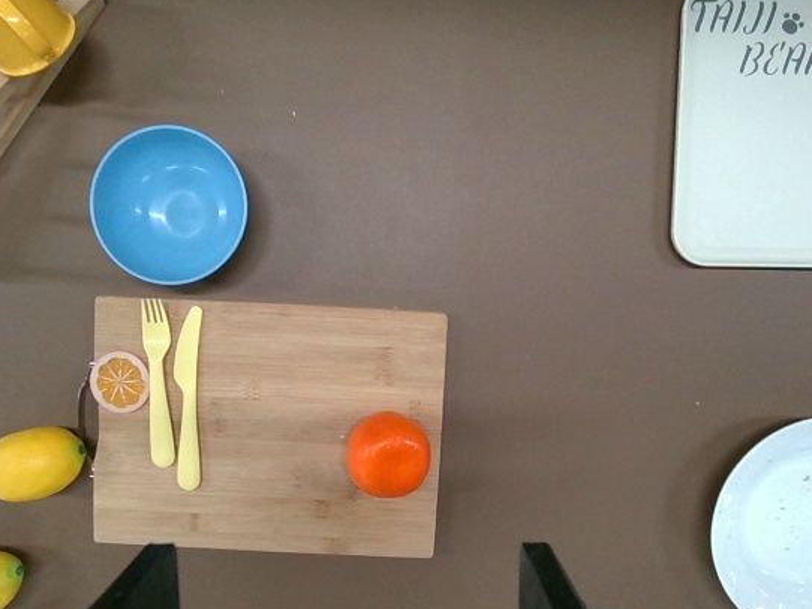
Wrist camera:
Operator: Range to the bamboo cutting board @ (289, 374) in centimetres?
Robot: 54.8
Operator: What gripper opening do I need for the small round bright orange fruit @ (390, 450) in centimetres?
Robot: 7.1
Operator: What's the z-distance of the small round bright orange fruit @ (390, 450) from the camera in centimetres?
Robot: 48.7
